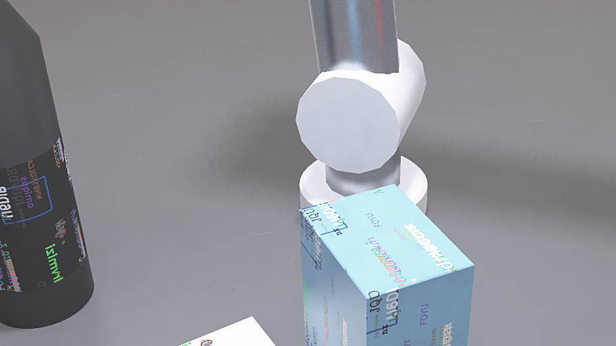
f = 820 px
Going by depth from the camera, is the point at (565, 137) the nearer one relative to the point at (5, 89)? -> no
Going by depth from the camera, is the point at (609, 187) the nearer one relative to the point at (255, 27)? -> yes
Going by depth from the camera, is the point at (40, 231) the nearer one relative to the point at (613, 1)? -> yes
